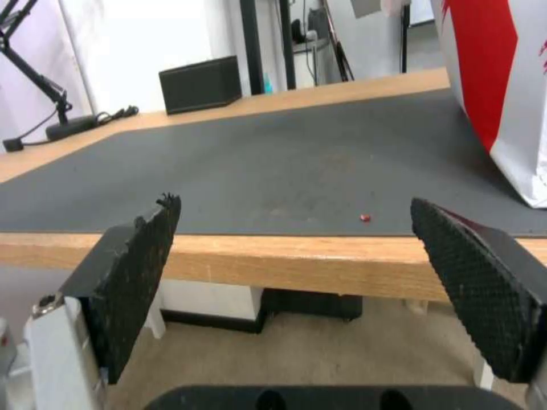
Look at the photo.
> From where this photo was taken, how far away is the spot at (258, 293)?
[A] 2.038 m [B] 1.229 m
B
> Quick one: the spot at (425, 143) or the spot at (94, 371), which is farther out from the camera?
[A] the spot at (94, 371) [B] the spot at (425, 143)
B
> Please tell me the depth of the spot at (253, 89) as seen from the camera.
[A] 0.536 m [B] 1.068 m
B
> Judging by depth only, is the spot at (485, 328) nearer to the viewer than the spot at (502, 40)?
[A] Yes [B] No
A
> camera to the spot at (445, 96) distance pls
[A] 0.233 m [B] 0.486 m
B
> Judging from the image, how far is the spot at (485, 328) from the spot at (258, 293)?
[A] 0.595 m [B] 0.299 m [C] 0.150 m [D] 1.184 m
D
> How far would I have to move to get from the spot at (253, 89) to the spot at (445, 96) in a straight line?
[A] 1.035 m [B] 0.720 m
B
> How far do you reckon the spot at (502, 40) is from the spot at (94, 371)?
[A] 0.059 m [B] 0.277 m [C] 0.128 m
B
